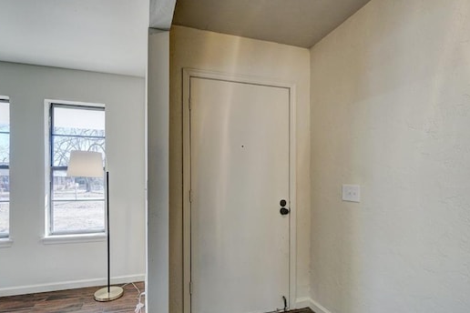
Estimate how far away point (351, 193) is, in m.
1.90
